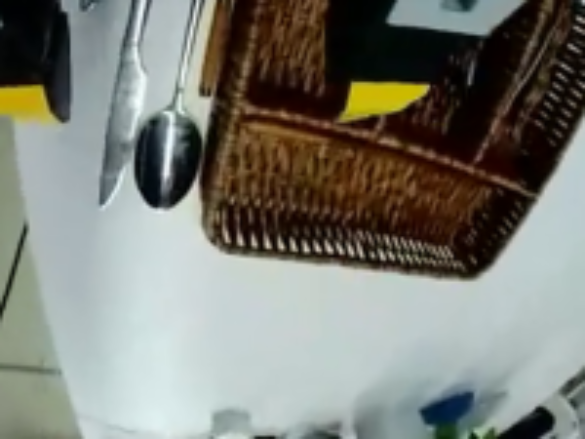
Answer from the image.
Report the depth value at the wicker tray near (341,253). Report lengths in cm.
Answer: 28.9 centimeters
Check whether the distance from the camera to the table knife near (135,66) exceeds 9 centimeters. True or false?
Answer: True
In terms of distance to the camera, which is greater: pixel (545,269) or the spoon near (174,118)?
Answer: Pixel (545,269)
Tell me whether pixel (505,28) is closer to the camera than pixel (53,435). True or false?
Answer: True
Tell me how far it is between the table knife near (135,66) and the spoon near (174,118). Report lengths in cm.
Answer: 4.3 centimeters
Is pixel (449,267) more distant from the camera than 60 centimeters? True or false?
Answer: False
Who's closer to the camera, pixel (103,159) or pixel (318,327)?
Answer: Pixel (103,159)
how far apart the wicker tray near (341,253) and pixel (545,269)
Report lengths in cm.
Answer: 33.9 centimeters
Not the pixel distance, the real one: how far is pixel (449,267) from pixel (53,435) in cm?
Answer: 270.7 centimeters
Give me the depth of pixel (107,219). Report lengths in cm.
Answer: 27.5 centimeters
